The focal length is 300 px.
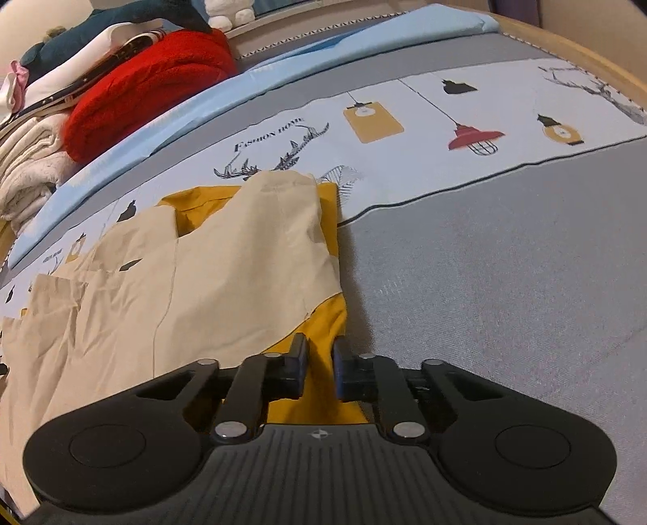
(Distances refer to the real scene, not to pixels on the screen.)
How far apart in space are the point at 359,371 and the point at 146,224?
279mm

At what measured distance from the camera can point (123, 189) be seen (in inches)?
21.87

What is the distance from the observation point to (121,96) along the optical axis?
0.585 m

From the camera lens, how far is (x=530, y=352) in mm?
159

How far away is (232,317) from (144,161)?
0.659 m

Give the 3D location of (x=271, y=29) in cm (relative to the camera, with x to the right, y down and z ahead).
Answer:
(-20.1, -95.7, 91.6)

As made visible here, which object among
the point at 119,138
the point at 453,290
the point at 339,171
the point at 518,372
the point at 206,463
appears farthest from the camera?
the point at 119,138

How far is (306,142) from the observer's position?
39.2 centimetres

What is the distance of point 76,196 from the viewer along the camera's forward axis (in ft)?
2.101

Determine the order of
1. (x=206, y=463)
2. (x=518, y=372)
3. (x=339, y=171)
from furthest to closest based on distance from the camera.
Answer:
(x=339, y=171), (x=518, y=372), (x=206, y=463)

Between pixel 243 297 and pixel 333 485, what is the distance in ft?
0.467

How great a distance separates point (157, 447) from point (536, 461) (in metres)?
0.074

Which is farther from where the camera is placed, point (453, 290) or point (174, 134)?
point (174, 134)

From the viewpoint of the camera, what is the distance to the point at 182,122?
2.047ft

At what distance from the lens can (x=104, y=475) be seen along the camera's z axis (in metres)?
0.034

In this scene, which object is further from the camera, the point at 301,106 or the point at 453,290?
the point at 301,106

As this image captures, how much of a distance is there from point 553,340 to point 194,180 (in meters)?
0.496

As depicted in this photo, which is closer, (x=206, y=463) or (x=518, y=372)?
(x=206, y=463)

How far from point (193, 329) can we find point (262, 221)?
0.274ft

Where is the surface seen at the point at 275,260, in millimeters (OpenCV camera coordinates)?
(-29, -6, 187)

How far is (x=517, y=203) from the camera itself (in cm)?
23.0

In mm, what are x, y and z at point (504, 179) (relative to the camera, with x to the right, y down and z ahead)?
(180, -89, 251)

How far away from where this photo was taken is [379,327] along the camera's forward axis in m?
0.207
